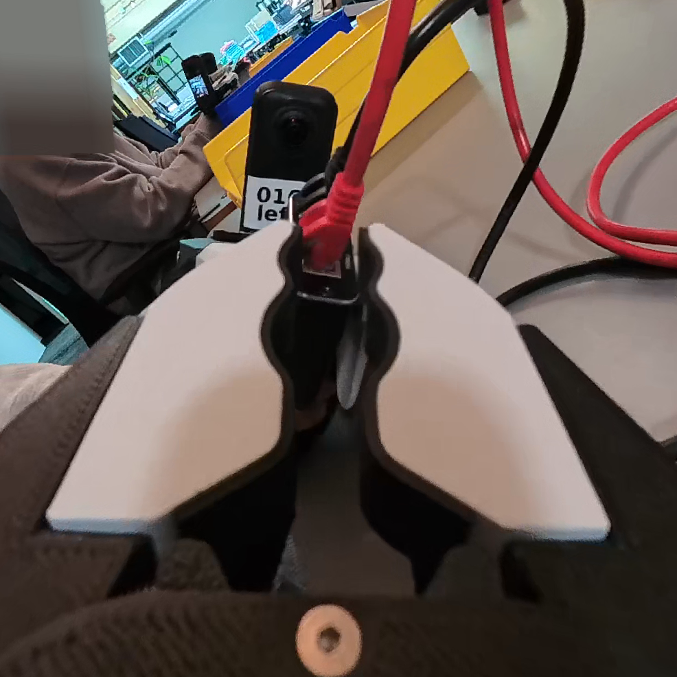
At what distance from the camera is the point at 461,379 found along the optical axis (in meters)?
0.09

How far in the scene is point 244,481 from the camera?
0.07 m

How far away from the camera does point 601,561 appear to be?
0.07 meters

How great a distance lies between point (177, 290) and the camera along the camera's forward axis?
4.01 inches

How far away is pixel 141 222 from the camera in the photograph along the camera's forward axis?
107.0 centimetres

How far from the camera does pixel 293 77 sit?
68.0cm

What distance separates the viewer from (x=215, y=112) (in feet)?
3.63

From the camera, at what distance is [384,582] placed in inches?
8.32

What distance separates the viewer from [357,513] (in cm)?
24.1

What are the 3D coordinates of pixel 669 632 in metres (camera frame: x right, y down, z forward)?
(0.033, 0.029, 0.061)
